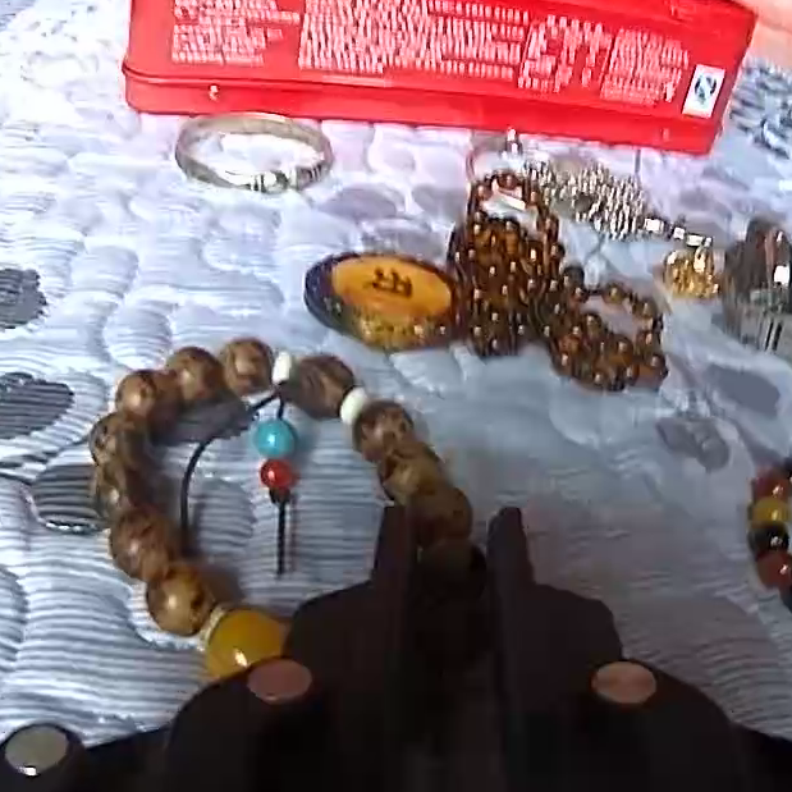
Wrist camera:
Question: Would the metal watch at (779, 300) mostly fit inside a crop of the image's left half?
Answer: no

Question: If this image had been mistakenly mirrored left-to-right, on which side of the metal watch at (779, 300) would the yellow pendant at (383, 300) appear, left or right?
Answer: right

